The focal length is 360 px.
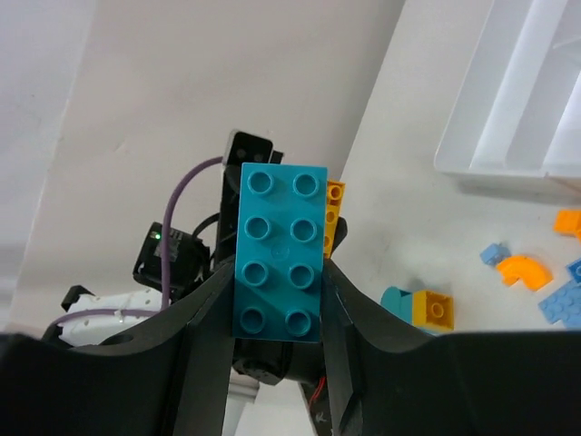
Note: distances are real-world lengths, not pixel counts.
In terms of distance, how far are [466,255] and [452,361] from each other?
0.34 meters

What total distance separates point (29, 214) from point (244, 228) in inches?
31.36

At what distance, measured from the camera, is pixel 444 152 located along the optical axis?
1.168 feet

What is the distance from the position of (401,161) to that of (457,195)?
0.16 metres

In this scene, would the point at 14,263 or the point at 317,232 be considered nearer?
the point at 317,232

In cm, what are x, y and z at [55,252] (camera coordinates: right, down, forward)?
(-49.4, 6.6, 74.2)

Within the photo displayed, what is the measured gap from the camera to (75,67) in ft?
2.27

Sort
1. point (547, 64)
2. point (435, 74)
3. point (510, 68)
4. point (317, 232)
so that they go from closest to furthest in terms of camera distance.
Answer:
point (317, 232) → point (547, 64) → point (510, 68) → point (435, 74)

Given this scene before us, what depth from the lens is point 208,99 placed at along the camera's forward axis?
0.74m

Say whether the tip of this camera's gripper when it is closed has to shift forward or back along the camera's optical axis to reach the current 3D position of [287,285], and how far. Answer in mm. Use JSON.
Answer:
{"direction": "back", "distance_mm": 21}

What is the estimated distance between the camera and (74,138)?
0.71 metres

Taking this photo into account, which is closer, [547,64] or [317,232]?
[317,232]

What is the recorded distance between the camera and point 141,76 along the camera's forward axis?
2.313 feet

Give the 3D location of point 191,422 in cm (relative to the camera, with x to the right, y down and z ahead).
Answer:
(-2.2, 4.3, 7.6)

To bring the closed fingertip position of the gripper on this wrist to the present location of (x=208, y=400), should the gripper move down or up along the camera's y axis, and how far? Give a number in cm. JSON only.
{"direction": "down", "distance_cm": 2.6}

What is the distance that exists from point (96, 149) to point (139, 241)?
20.5 cm

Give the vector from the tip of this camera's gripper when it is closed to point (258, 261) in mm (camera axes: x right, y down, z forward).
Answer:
(-7, -5, -22)

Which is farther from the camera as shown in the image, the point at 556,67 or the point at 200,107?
the point at 200,107

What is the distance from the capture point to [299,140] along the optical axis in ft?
2.58

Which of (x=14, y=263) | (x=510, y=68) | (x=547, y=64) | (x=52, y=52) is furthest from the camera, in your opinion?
(x=14, y=263)

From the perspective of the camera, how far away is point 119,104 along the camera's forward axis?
2.322 ft

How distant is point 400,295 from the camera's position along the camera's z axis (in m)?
0.36

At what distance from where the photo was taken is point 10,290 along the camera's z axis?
2.461 feet

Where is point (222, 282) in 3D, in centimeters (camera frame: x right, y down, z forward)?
(-2.2, 2.0, 11.5)

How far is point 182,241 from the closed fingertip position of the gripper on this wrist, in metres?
0.23

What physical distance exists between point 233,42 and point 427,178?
50.7 centimetres

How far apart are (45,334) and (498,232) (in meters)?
0.56
